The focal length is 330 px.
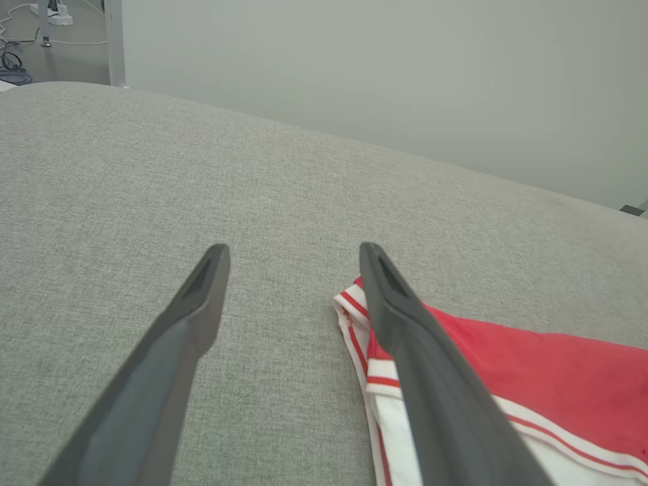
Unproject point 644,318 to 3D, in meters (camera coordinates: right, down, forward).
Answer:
(0.295, 0.070, 0.330)

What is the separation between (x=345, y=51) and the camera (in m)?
0.56

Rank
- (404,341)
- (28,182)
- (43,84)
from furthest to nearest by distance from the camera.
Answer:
(43,84) → (28,182) → (404,341)

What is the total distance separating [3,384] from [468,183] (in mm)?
466

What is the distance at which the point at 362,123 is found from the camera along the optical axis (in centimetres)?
66.2

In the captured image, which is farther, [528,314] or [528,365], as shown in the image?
[528,314]

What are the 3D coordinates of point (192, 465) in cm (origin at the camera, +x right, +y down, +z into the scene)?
(-5.9, 10.1, 14.2)

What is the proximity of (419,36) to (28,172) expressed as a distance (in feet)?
1.94

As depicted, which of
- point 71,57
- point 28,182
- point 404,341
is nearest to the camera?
point 404,341

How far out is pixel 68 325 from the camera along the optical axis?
15.8 centimetres

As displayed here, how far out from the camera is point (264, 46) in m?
0.55

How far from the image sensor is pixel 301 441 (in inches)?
6.50

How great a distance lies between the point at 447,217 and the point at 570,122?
1.737 feet

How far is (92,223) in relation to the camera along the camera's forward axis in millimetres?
203

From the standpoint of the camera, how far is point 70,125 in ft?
0.89

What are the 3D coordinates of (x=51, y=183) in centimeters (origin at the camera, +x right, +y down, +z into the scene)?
(-20.2, -4.4, 21.6)

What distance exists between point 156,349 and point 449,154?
74.5 cm

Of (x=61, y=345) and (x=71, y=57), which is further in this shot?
(x=71, y=57)

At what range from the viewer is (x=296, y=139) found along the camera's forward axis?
0.38m

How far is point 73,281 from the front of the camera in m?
0.17

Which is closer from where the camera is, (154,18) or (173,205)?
(173,205)

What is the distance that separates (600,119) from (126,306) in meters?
0.86

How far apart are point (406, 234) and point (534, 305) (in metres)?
0.12
